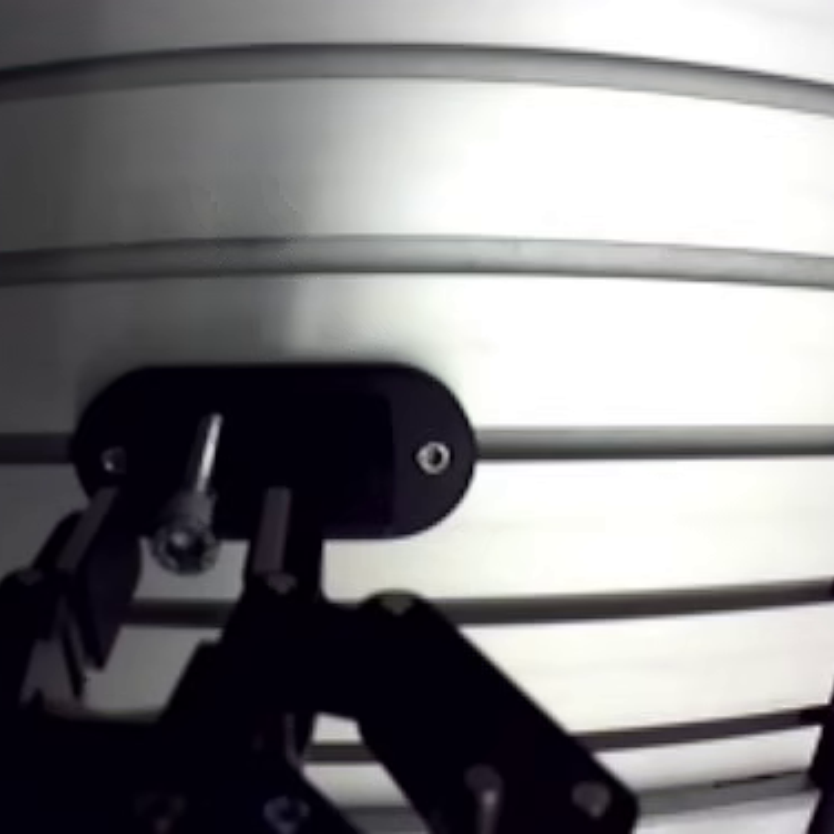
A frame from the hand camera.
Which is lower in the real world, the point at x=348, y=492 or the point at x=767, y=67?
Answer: It's the point at x=767, y=67.
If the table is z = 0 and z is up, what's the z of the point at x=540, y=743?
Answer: Its height is 131 mm.
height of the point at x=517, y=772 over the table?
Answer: It's 136 mm up.
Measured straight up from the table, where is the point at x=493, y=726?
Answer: It's 127 mm up.
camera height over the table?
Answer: It's 215 mm up.
